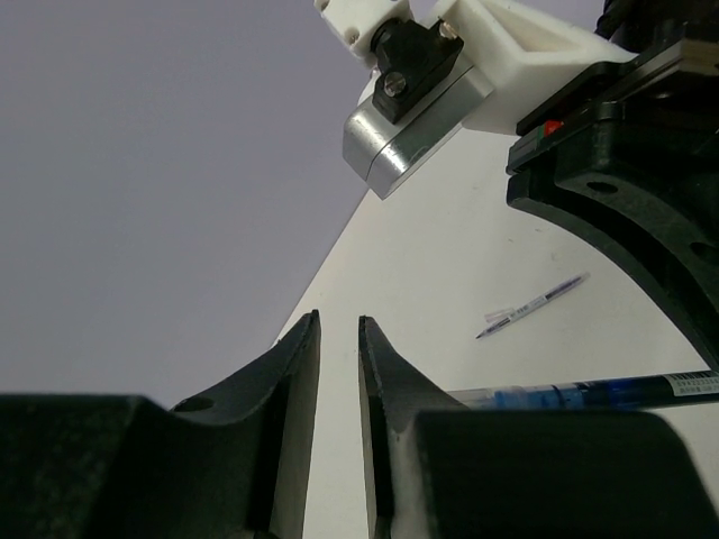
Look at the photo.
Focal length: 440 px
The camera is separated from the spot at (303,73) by 0.654 m.
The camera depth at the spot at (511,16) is 0.113 m.
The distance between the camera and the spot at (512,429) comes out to 0.034 m.
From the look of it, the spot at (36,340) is 0.488 m from the camera.
